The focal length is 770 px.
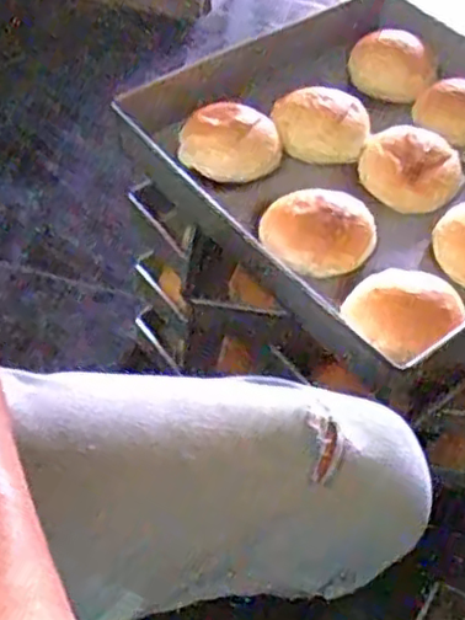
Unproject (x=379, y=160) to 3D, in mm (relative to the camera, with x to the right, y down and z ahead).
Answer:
(153, -155, 791)

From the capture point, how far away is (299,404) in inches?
20.80

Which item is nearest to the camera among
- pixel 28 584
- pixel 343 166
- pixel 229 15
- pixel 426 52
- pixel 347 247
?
pixel 28 584

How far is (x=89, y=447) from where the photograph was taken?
48.5 centimetres

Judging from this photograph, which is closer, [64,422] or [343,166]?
[64,422]

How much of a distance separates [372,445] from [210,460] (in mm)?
118

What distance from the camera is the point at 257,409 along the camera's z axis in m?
0.52

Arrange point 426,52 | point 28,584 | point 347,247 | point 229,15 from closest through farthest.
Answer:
point 28,584 → point 347,247 → point 426,52 → point 229,15

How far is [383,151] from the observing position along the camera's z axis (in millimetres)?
792

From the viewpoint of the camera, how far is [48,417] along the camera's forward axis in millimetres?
493

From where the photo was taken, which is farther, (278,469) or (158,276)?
(158,276)

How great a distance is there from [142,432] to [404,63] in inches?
23.21

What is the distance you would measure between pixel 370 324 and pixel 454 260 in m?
0.15

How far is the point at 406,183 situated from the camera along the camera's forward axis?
2.552 feet

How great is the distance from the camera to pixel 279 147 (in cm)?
80.6

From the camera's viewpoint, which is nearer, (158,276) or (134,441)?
(134,441)

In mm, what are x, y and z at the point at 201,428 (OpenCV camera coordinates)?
(-20, 76, 501)

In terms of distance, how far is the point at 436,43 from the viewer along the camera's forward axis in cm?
88.8

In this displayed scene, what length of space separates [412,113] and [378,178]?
5.34 inches

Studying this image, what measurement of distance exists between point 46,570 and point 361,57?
29.53 inches

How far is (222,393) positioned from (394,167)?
1.207 ft

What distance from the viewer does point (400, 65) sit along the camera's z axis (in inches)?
34.79

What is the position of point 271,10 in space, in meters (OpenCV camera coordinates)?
(0.091, -0.699, 1.774)
